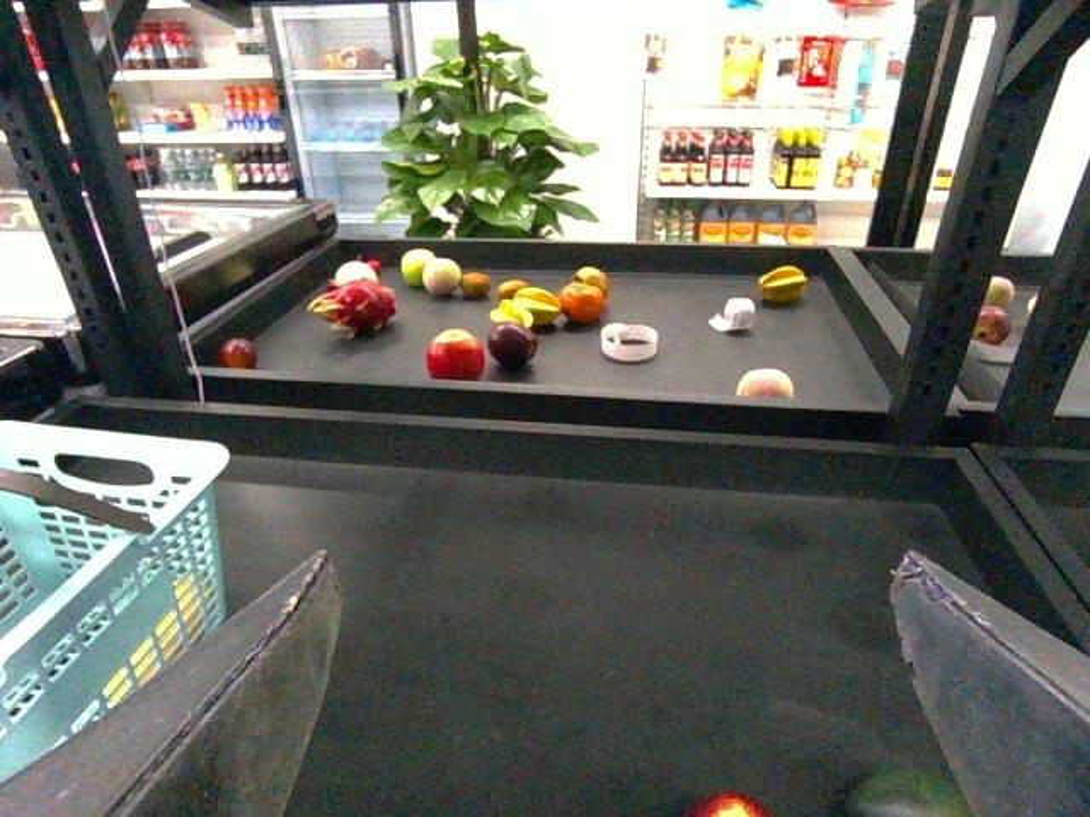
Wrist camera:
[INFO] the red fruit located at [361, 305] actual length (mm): 135
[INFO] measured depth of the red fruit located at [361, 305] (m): 1.247
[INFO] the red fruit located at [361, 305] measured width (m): 0.088
